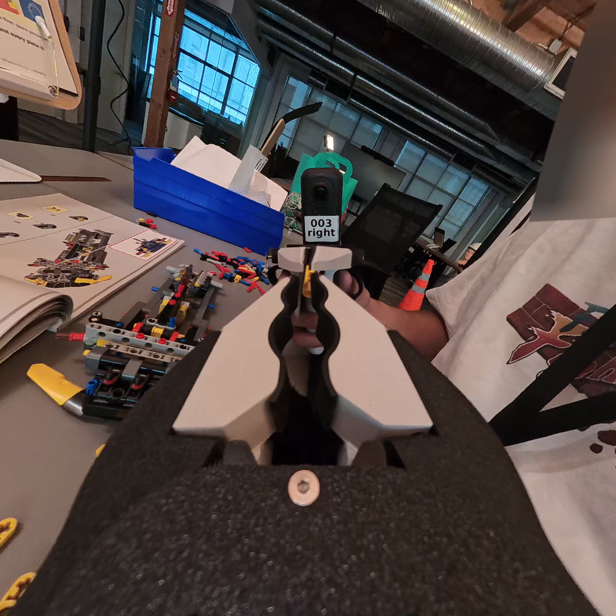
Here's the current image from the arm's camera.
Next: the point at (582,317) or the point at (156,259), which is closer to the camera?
Going with the point at (582,317).
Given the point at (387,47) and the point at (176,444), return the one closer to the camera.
The point at (176,444).
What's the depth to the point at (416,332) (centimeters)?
Around 39.5 cm.
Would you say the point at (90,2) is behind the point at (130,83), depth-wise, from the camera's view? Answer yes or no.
no
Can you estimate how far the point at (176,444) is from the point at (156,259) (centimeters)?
It's about 36.9 cm.
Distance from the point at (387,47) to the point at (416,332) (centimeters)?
Estimated: 592.6 cm.
